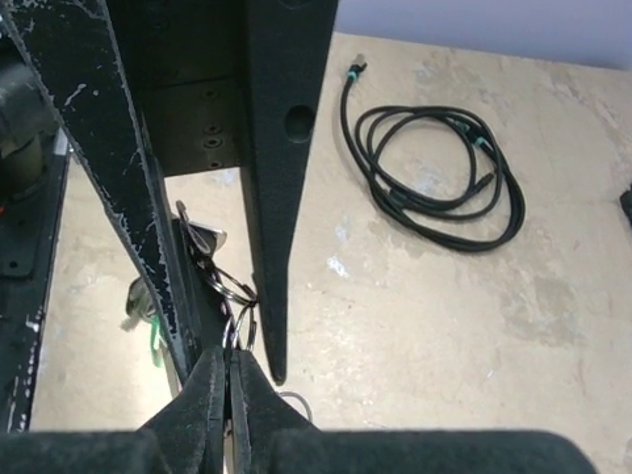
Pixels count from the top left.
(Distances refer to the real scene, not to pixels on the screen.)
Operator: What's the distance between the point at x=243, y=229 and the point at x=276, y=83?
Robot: 0.396 m
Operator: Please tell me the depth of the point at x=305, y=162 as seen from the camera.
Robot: 0.147 m
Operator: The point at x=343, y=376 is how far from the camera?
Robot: 0.477 m
